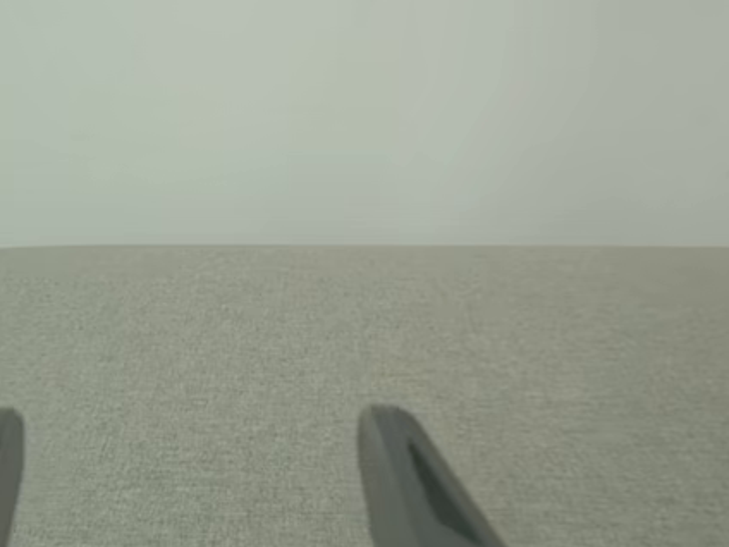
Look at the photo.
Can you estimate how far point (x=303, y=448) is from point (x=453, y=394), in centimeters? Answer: Approximately 7 cm.
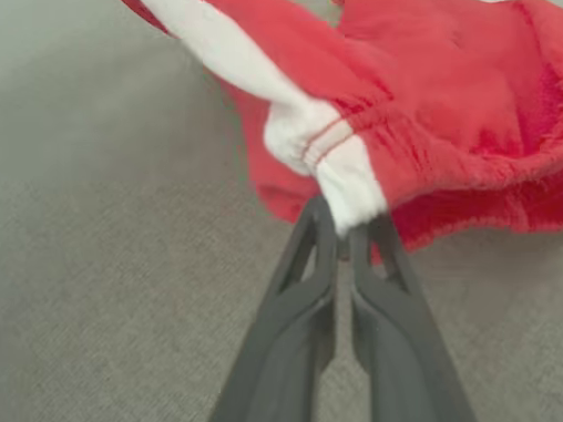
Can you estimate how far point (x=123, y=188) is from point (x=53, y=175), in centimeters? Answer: Approximately 6 cm.
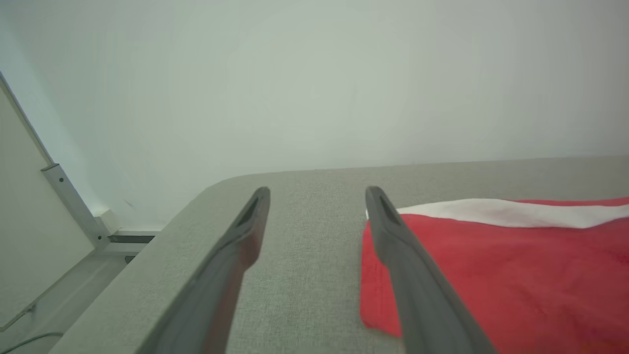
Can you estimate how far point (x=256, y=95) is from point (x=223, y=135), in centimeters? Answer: Approximately 16 cm.
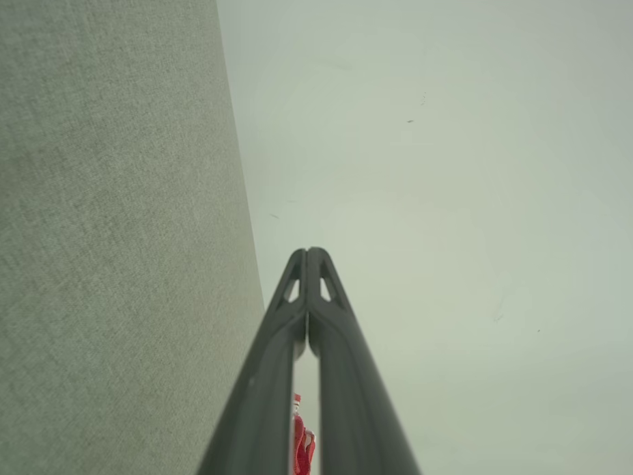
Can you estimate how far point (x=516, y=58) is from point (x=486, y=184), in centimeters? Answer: Approximately 15 cm.
